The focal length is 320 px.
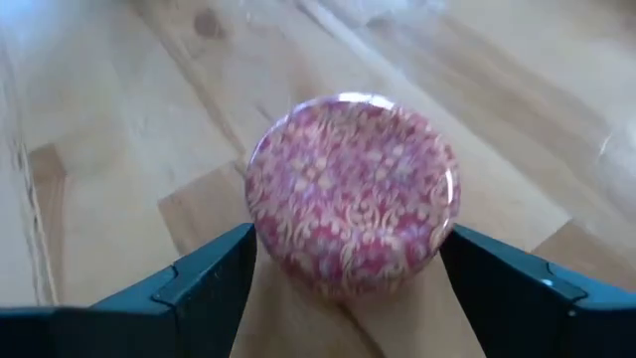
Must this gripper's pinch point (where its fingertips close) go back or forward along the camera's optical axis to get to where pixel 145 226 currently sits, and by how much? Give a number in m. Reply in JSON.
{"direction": "forward", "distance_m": 0.025}

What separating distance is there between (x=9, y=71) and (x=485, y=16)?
27.8cm

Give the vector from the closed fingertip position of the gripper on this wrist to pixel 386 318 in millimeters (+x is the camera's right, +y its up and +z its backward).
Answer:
(11, -30, -3)

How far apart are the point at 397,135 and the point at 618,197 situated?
104 mm

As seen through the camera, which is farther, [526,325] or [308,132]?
[308,132]

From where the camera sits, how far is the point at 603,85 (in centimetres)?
15.6

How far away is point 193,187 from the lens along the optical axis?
142 millimetres

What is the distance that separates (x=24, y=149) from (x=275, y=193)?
0.500 feet

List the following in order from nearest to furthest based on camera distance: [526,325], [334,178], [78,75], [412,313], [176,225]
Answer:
[526,325] → [334,178] → [412,313] → [176,225] → [78,75]

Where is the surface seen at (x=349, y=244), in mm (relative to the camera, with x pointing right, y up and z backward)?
(6, -16, -80)

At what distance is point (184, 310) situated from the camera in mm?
61

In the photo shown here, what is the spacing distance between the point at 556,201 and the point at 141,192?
0.176 m

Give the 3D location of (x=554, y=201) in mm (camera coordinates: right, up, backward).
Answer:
(93, -9, -130)

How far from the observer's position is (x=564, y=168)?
136 mm

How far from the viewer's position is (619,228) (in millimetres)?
123

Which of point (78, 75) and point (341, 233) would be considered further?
point (78, 75)

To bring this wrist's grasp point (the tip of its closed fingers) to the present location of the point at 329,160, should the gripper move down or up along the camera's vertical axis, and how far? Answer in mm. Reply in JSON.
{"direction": "up", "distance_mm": 24}

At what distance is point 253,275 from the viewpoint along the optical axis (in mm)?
122

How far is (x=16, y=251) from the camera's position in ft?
0.432

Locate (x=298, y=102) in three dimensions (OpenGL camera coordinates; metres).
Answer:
(-0.013, 0.038, -0.161)

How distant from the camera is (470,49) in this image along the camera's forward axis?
0.566 feet

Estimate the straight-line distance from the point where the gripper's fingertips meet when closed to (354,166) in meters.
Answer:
0.028

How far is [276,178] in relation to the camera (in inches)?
3.55

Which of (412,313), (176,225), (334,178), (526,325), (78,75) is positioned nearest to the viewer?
(526,325)

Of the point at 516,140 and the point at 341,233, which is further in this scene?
the point at 516,140

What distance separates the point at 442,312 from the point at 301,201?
0.068 meters

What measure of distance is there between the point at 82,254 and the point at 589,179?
0.211m
